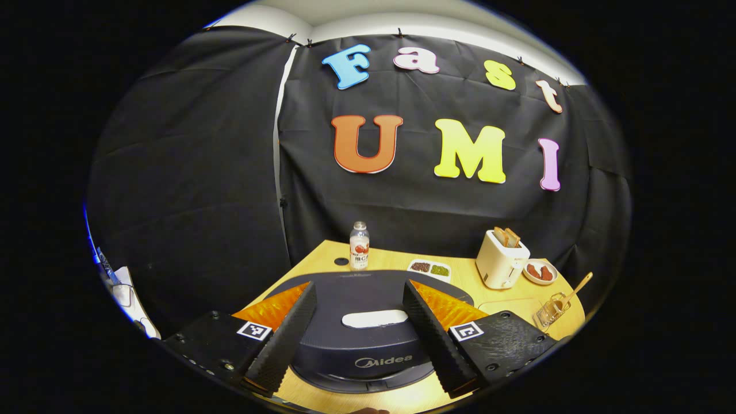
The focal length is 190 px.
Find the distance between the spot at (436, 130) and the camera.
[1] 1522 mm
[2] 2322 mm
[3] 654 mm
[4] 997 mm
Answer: [3]
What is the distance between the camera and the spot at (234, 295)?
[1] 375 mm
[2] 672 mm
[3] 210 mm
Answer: [2]
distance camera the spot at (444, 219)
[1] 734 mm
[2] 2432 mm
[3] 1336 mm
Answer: [1]
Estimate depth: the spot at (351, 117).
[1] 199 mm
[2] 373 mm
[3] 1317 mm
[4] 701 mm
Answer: [4]
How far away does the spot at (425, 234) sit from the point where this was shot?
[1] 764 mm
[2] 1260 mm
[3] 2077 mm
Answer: [1]
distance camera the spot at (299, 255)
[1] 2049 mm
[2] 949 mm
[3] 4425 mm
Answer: [2]
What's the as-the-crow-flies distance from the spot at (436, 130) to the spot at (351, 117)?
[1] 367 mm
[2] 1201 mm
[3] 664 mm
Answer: [1]
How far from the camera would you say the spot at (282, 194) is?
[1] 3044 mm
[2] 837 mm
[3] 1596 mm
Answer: [2]
